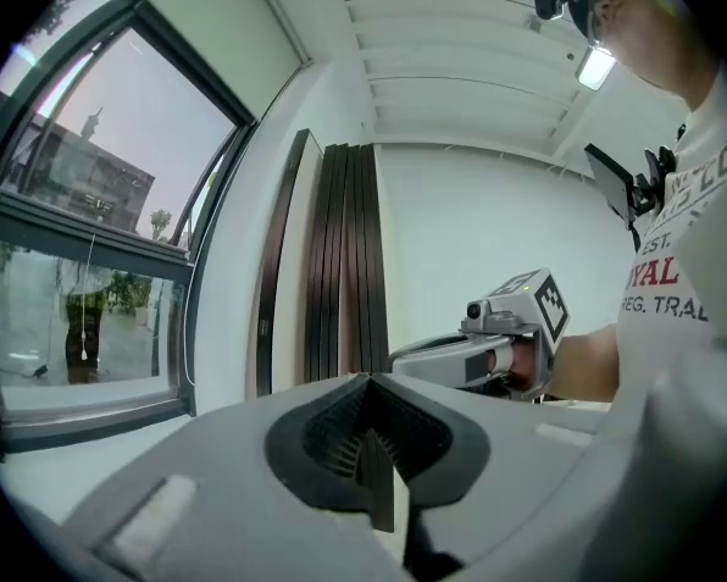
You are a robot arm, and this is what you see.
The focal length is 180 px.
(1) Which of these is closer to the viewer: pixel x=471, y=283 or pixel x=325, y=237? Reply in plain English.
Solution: Out of pixel x=471, y=283 and pixel x=325, y=237, closest to the camera is pixel x=325, y=237.
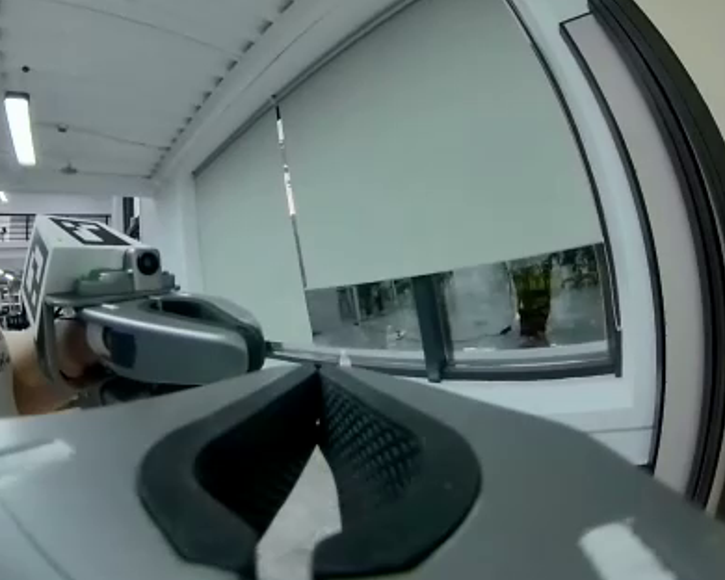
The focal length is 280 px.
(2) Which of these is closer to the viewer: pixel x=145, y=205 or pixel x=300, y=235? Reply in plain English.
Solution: Out of pixel x=145, y=205 and pixel x=300, y=235, closest to the camera is pixel x=300, y=235.
